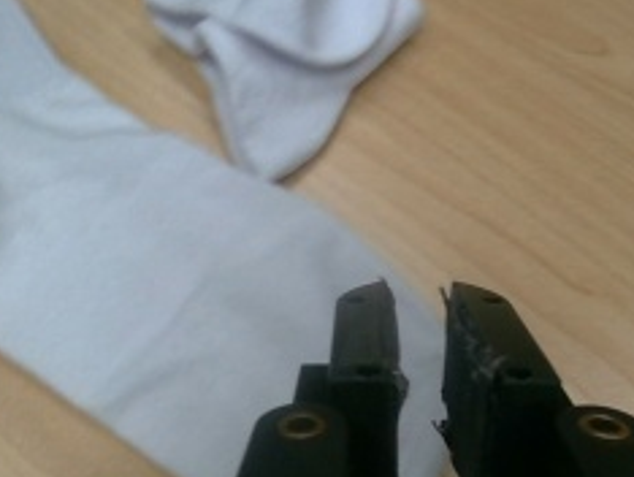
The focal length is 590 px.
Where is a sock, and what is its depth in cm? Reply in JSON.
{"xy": [142, 272], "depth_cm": 16.9}
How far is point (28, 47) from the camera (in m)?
0.194
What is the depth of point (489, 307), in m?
0.093
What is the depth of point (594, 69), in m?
0.221
